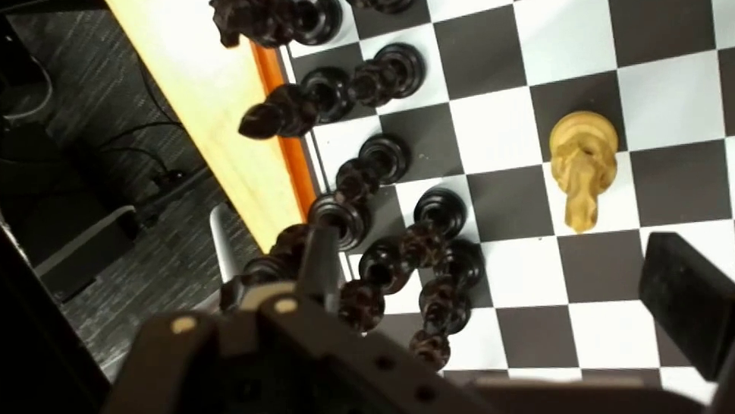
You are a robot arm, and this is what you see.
the surface at 64,143-the surface at 221,327 closer to camera = surface at 221,327
the surface at 398,380-the surface at 175,294 closer to camera = surface at 398,380
the surface at 403,108-the surface at 422,380 closer to camera = surface at 422,380
